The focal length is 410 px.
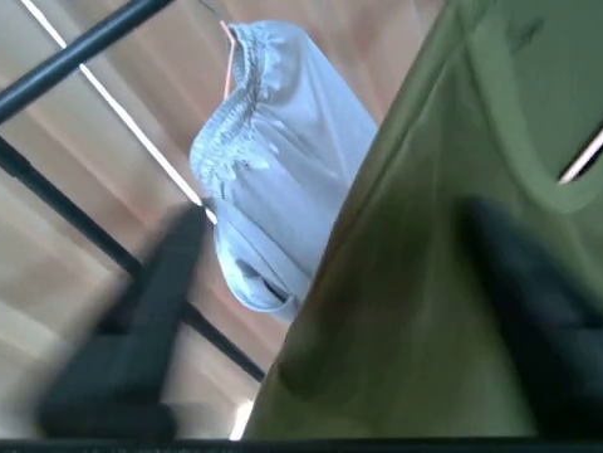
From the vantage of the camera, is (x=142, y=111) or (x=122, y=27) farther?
(x=142, y=111)

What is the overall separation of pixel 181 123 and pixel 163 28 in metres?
0.15

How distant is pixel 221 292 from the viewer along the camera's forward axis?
3.018 ft

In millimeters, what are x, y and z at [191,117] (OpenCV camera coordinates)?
(-195, -193, 723)

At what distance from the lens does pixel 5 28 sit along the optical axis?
0.55 m

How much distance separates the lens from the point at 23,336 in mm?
750

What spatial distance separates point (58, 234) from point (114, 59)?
1.012 feet

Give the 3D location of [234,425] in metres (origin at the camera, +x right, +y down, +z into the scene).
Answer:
(-0.193, 0.568, 1.164)

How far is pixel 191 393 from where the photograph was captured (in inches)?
40.48

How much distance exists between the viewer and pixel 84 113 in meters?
0.64

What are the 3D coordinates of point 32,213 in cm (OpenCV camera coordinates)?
(-44.0, -2.2, 66.4)

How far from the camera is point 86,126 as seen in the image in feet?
2.13

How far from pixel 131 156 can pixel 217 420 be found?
773mm

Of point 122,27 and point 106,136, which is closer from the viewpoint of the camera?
point 122,27

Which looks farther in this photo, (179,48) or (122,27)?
(179,48)

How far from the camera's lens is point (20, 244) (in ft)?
2.23

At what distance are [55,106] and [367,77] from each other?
0.57 m

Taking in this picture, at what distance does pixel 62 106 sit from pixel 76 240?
23.3 cm

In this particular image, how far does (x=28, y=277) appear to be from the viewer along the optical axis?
0.71m

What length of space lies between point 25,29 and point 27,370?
61.1 centimetres

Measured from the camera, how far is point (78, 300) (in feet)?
2.52
